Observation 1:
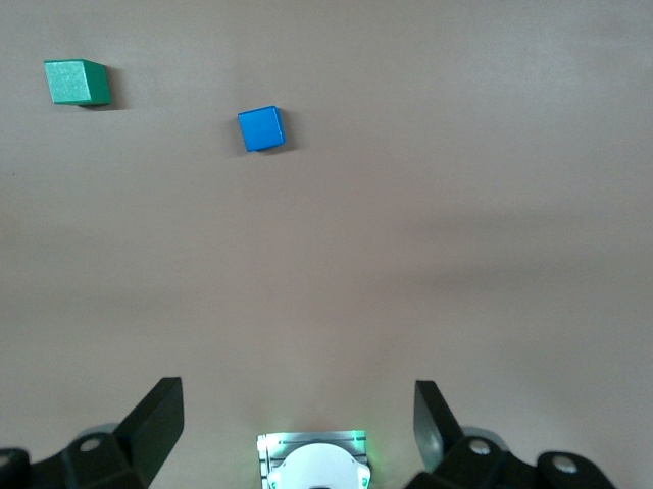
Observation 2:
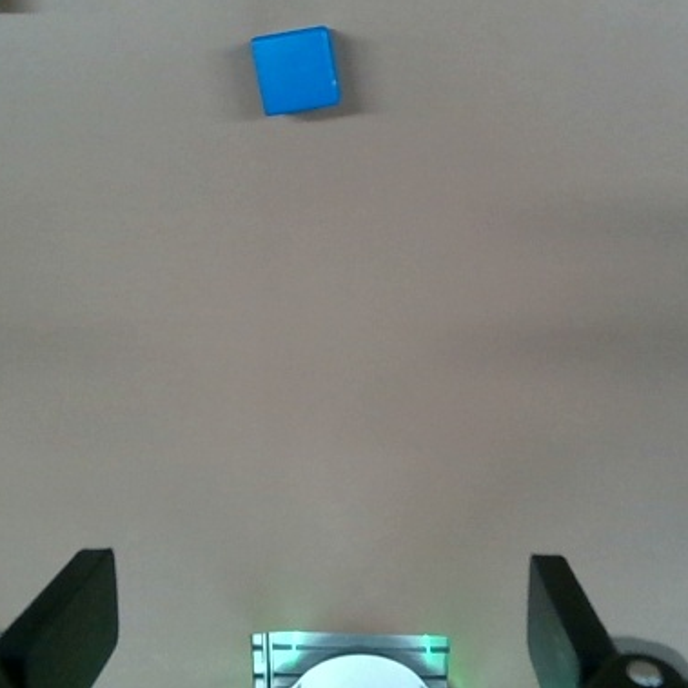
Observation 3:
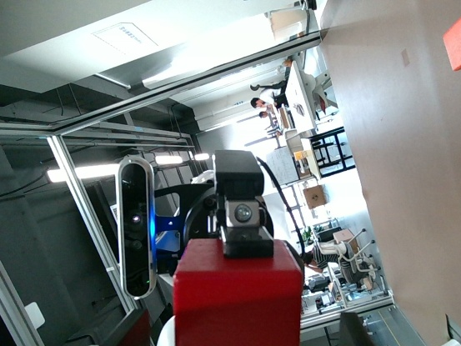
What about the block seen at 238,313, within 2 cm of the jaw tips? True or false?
False.
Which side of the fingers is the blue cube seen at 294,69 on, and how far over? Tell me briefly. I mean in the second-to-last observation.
Around 3.9 cm left.
